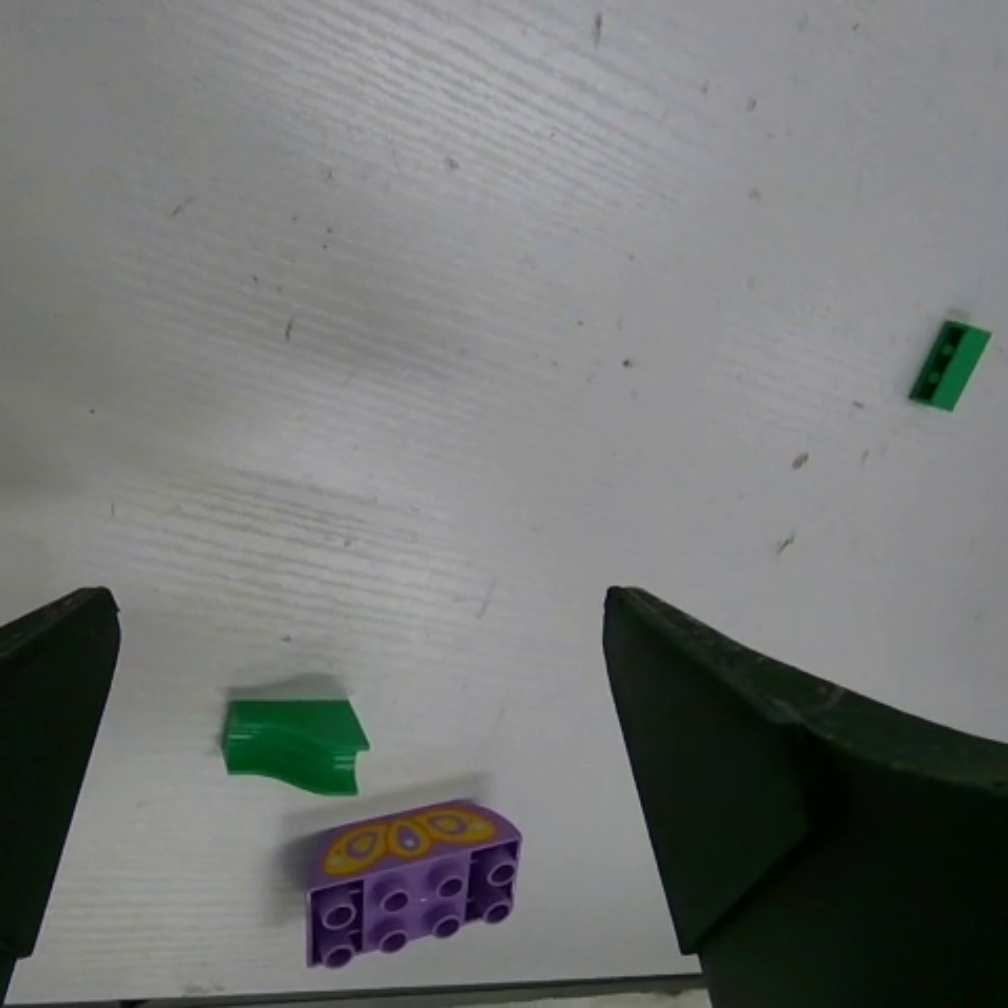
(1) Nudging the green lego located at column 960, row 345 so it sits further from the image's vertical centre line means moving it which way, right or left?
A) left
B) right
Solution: B
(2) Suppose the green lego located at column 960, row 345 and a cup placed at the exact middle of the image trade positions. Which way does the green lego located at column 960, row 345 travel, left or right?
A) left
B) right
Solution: A
